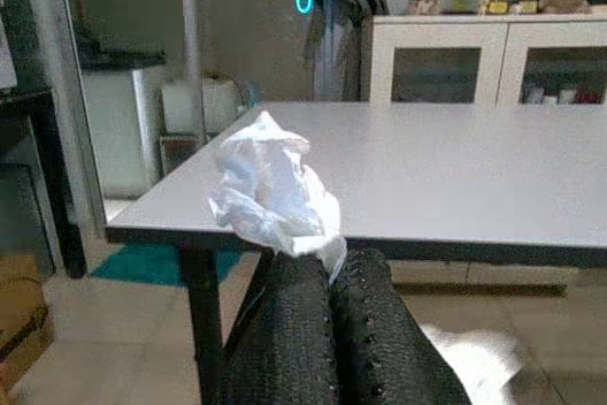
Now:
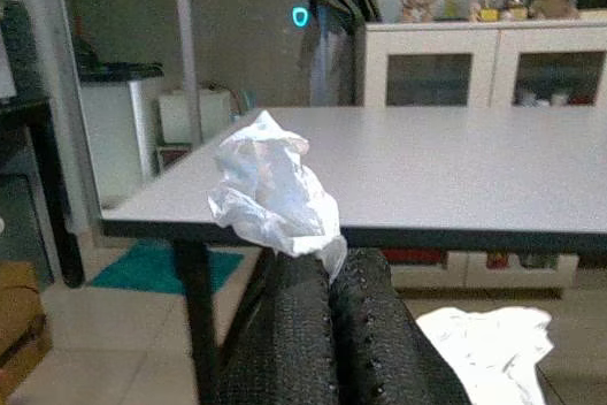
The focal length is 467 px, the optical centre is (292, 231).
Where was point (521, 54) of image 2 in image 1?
[530, 49]
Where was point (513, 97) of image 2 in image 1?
[520, 93]
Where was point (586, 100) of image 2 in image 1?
[595, 96]
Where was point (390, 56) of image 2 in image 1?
[396, 50]
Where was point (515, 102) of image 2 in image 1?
[522, 99]
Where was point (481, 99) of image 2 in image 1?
[488, 95]
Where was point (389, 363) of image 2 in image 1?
on the gripper
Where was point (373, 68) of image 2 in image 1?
[379, 61]
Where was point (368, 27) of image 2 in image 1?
[375, 19]
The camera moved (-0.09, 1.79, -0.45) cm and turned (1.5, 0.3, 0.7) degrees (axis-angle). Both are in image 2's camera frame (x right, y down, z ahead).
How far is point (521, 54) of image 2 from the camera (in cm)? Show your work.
Match in image 1: (530, 49)
Lens distortion: small
Without the rotation = (530, 49) rotated by (-1.5, -0.3, -0.7) degrees = (522, 61)
Shift in y = 61 - 54 = 7 px, too small to triangulate
Estimated depth: about 126.2 cm
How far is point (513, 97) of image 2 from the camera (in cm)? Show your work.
Match in image 1: (520, 93)
Lens distortion: small
Without the rotation = (520, 93) rotated by (-1.5, -0.3, -0.7) degrees = (514, 104)
Shift in y = 104 - 97 = 7 px, too small to triangulate
Estimated depth: about 129.9 cm
